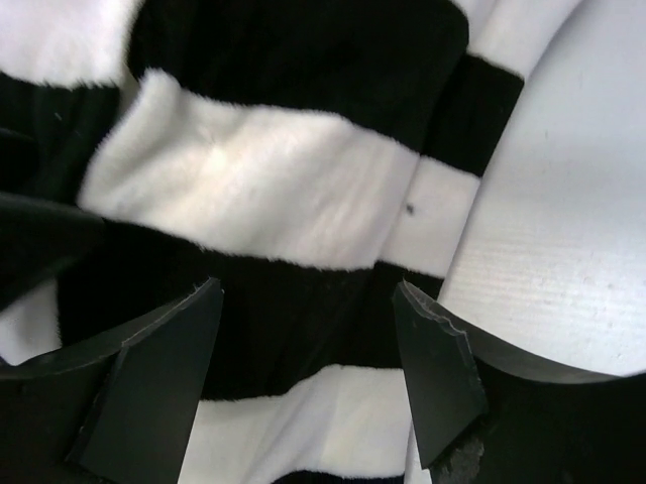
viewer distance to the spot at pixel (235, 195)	0.157 m
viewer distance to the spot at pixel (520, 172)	0.226 m
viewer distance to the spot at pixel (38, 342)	0.158 m
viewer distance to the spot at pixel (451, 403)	0.089 m
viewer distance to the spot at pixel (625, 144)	0.205 m
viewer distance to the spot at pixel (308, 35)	0.157 m
